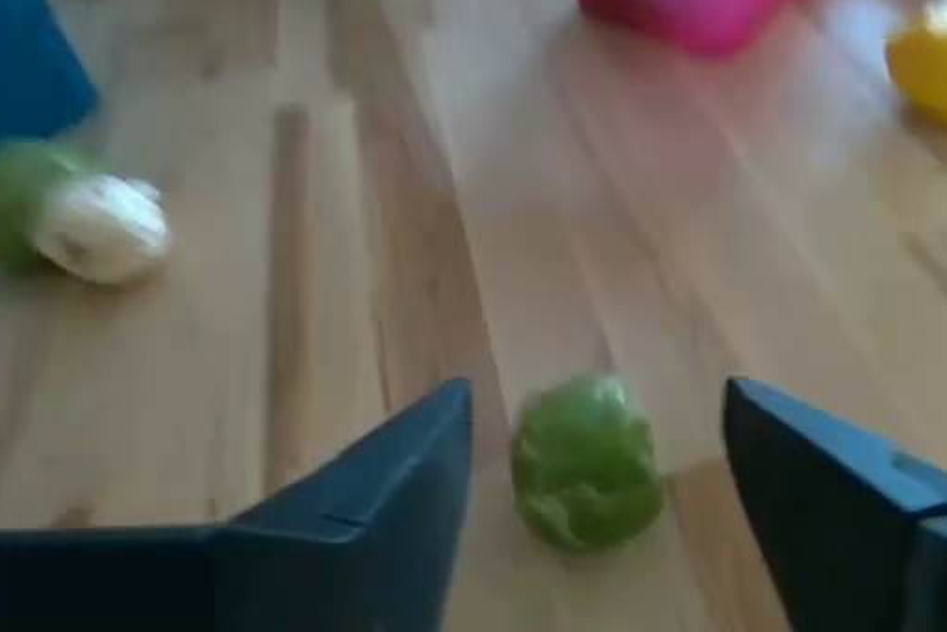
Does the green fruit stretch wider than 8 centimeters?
no
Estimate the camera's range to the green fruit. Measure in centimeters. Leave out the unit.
16.3
